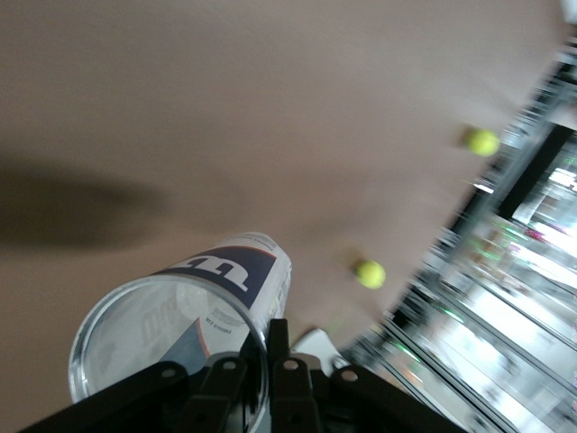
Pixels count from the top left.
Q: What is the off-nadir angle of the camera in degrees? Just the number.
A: 58
